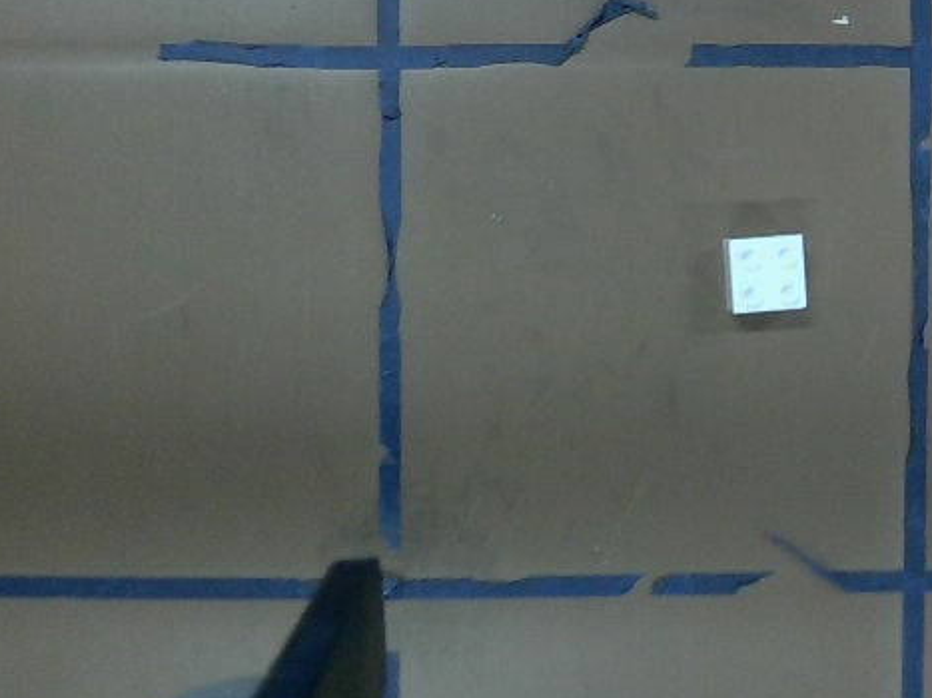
jaw tips to the white block forward along the gripper's axis (centimetres)	24
the white block in-plane gripper correction (centimetres; count right and down as positive)	[+6, -2]
